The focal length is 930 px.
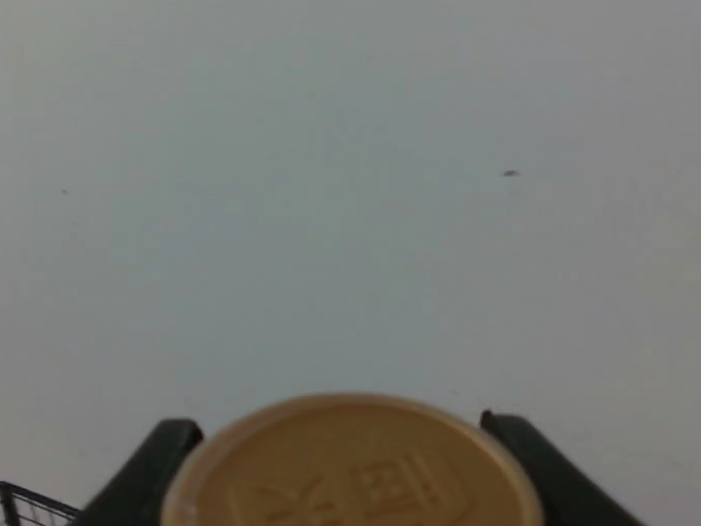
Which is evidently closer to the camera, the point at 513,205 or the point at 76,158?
the point at 513,205

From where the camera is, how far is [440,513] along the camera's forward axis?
3.35 inches

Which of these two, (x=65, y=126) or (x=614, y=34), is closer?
(x=614, y=34)

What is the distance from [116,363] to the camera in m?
0.580

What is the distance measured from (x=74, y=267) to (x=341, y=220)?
19.8cm

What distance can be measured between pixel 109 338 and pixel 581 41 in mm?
344

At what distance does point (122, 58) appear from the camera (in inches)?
18.64

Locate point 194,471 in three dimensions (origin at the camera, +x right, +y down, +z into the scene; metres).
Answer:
(-0.015, 0.020, 0.091)

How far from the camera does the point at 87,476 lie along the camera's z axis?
0.648m

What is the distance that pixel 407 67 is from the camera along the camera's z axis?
1.318 ft

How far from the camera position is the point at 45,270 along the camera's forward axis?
574 mm

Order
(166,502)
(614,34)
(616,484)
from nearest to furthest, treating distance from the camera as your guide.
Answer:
(166,502) < (614,34) < (616,484)

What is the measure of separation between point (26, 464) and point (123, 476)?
24.95 inches

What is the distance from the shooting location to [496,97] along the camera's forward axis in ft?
1.277

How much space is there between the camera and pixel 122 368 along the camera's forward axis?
580 millimetres

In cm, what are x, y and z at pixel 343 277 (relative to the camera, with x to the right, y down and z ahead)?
(-0.3, 0.7, 46.7)

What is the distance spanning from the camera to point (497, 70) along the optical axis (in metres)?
0.384

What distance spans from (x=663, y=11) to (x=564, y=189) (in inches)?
3.20

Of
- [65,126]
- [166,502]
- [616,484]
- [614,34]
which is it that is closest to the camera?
[166,502]

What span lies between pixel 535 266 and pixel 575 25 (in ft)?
0.351

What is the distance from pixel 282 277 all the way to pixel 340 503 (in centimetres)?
40.1

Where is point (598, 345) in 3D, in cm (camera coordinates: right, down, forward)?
(10.9, 3.6, 41.7)
